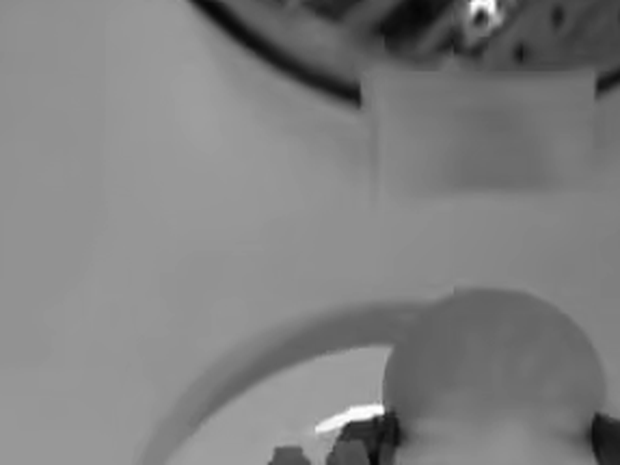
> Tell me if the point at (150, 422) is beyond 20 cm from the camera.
Yes
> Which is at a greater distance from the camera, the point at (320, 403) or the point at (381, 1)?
The point at (320, 403)
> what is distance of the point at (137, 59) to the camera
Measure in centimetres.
46.0 cm
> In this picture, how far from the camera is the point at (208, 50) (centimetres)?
45.9 cm
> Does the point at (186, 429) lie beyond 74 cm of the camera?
No
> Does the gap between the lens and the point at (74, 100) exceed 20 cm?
Yes
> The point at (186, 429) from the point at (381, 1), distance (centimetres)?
26.8 cm
